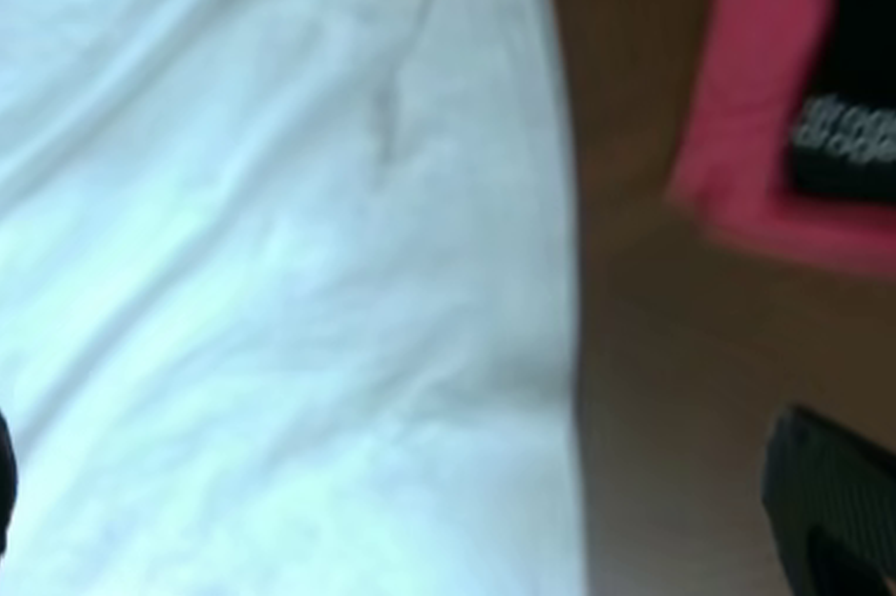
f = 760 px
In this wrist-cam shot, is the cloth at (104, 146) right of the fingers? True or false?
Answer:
false
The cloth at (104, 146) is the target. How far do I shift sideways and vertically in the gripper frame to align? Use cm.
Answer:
It's 12.7 centimeters left and 5.3 centimeters down in the gripper's frame.
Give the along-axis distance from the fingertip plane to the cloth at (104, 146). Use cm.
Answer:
24.6 centimeters ahead.
